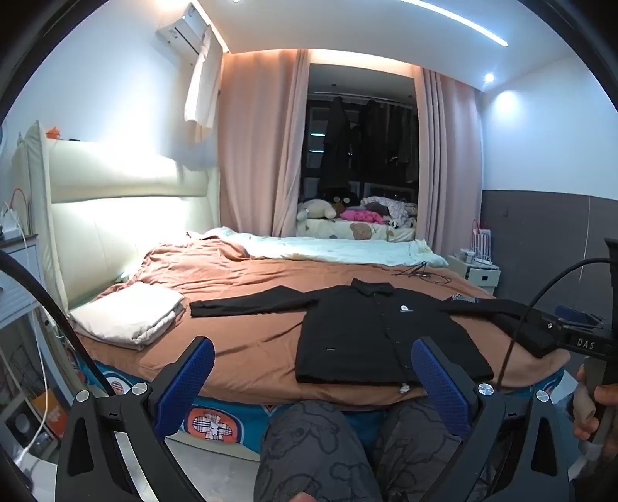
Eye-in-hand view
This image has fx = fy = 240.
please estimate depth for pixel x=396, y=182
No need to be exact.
About 243 cm.
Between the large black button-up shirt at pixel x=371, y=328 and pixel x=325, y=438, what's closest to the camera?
pixel x=325, y=438
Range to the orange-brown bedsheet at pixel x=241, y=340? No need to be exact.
That's 56 cm.
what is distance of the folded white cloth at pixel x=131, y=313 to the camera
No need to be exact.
It's about 54 cm away.
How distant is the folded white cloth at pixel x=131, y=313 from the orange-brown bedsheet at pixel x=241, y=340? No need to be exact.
Somewhere around 35 cm.
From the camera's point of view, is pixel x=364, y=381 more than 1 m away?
No.
